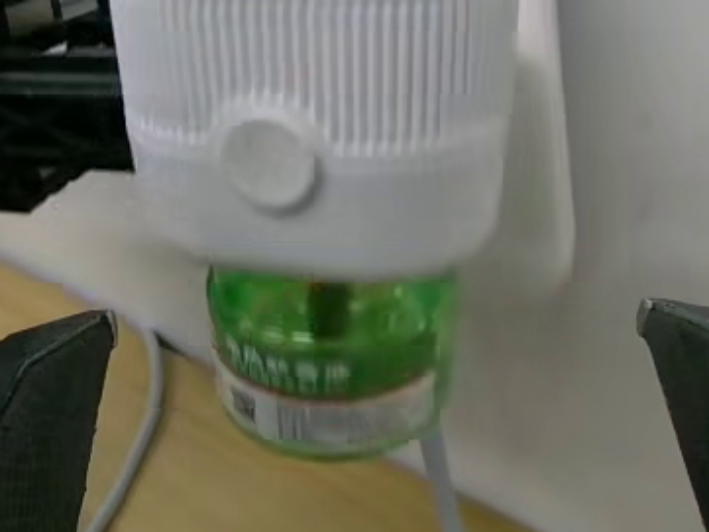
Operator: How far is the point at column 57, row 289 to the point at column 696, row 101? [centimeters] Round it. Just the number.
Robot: 43
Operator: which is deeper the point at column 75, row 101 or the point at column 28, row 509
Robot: point at column 75, row 101
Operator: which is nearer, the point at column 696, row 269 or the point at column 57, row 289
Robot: point at column 696, row 269
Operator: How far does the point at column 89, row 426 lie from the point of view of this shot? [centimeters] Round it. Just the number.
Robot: 9
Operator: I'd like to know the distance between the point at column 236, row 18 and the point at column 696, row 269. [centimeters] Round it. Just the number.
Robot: 16
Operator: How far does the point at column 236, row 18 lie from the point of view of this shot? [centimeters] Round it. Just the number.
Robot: 9
